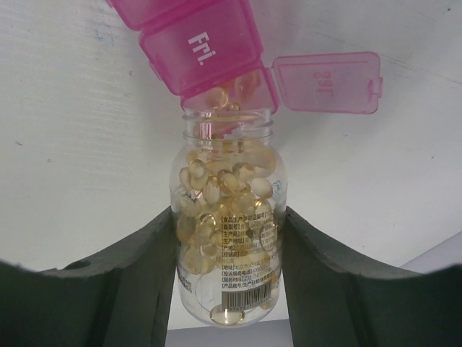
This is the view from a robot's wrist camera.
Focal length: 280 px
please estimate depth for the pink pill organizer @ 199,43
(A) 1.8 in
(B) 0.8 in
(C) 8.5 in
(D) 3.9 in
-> D
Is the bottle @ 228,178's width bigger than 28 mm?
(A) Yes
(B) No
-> A
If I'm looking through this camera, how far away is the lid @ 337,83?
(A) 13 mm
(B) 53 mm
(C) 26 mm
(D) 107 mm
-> D
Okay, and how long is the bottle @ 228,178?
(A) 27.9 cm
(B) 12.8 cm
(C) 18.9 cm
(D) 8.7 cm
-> D
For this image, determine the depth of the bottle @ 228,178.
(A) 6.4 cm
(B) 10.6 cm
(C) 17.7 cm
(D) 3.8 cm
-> B
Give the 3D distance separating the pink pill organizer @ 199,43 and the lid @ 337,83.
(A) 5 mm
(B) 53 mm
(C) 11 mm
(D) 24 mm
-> B
